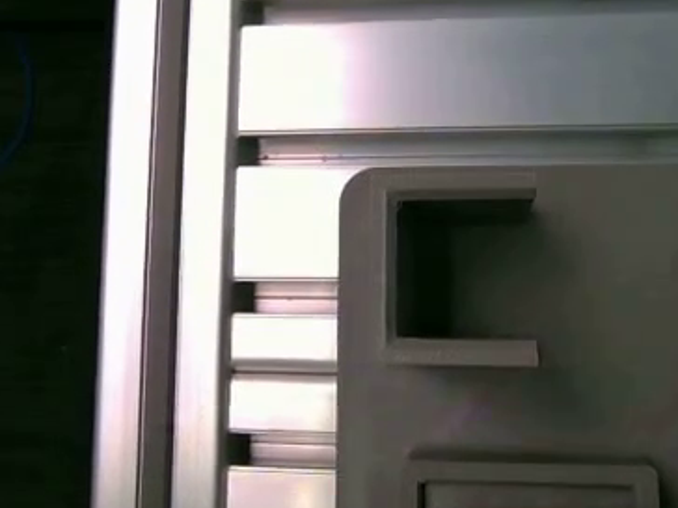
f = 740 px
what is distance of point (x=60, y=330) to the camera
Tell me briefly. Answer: 109cm.
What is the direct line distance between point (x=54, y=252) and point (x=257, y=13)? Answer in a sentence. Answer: I'd say 98cm.
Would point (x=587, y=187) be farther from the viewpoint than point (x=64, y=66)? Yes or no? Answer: no
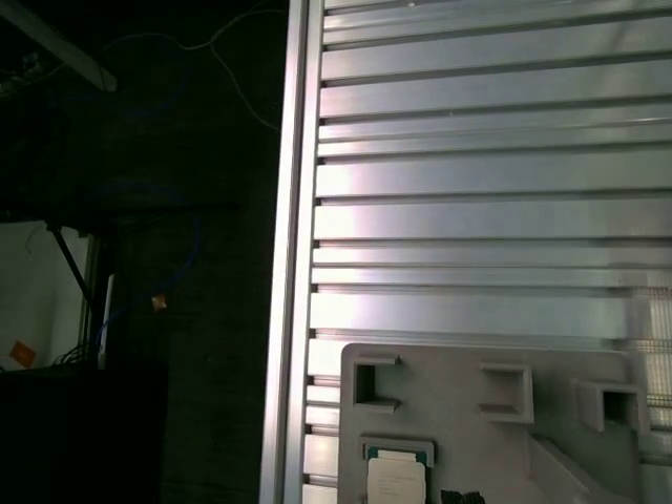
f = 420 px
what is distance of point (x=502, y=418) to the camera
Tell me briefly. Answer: 28cm.
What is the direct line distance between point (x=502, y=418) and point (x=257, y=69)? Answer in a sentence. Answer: I'd say 121cm.
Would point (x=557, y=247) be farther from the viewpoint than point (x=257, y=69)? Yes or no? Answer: no
